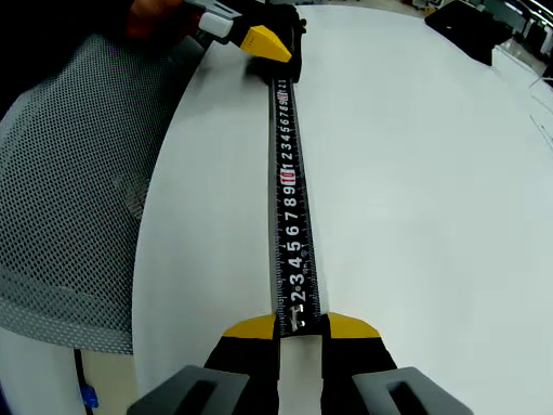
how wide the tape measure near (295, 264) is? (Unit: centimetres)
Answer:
2.3 centimetres wide.
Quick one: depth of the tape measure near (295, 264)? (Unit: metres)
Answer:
It's about 0.122 metres away.
